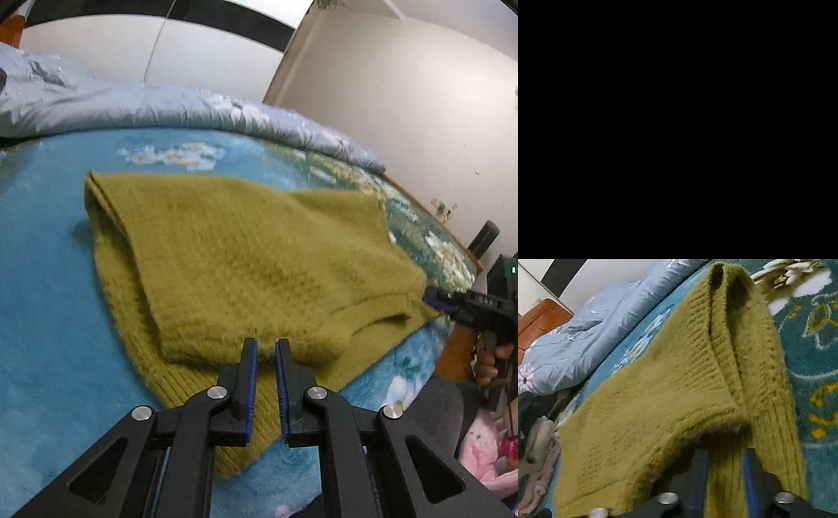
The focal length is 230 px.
[request] If I'm looking through this camera, how far away is the spot at (835,289) in centimetres?
[reply] 15.5
[request] If I'm looking through this camera, how far away is the spot at (781,339) in centimetres?
[reply] 17.6
[request] If I'm looking through this camera, how far away is the spot at (743,381) in centimetres?
[reply] 15.6
[request] If I'm looking through this camera, how far away is the spot at (614,272) in centimetres?
[reply] 179.1
